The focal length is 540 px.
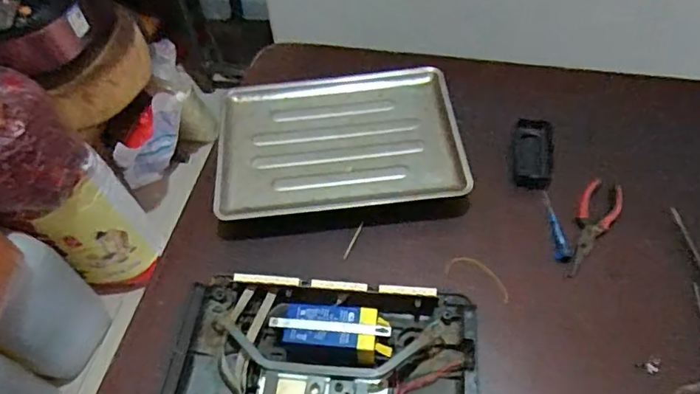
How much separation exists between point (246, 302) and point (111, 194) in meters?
0.850

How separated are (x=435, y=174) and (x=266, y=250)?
253mm

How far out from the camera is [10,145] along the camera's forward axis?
1.065 m

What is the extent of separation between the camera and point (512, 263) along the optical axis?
689mm

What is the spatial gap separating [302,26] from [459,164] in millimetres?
827

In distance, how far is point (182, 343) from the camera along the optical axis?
0.592 metres

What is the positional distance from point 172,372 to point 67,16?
1032 millimetres

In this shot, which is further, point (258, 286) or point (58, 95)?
point (58, 95)

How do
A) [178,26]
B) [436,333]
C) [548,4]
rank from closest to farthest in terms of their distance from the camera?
[436,333] → [548,4] → [178,26]

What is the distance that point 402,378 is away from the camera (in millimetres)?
586

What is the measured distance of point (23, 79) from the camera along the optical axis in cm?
122.3

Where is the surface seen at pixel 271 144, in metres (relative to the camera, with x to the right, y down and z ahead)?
(-0.115, -0.076, 0.792)

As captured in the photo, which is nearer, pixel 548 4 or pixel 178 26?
pixel 548 4

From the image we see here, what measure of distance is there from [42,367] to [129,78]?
732mm

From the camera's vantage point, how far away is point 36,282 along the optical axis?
115.5 centimetres

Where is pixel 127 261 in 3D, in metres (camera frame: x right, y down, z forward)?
(-0.599, 0.174, 1.455)

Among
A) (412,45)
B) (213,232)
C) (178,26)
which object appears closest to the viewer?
(213,232)

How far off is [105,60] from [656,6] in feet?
5.325

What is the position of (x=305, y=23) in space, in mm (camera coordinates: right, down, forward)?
(-117, -452, 1413)

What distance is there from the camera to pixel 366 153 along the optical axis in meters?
0.778

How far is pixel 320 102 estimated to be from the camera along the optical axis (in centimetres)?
83.6

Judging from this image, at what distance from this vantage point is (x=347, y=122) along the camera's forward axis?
0.822m

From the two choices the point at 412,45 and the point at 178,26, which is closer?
the point at 412,45
